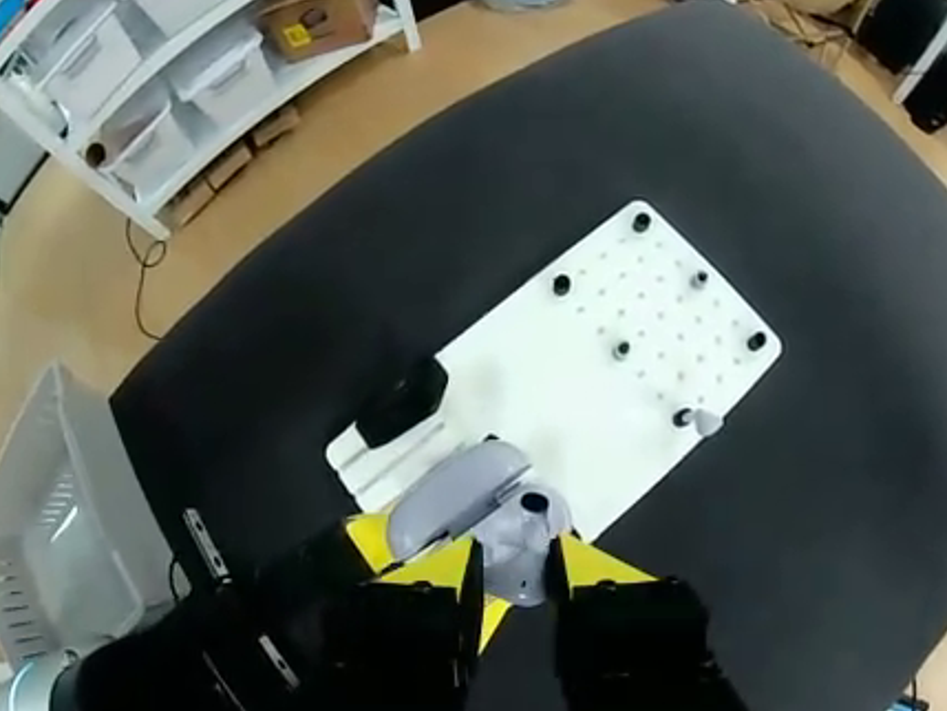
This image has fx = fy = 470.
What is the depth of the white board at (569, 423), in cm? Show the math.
Real span ≈ 15.8 cm
Edge pixels: (483, 319), (635, 503)
Span in pixels = √((635 − 483)² + (503 − 319)²) = 239 px
Depth = focal length × real span / span in pixels = 470 × 15.8 / 239 = 31.1 cm
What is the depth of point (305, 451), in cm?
30.4
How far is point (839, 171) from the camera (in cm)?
35.3
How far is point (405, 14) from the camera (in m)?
1.228
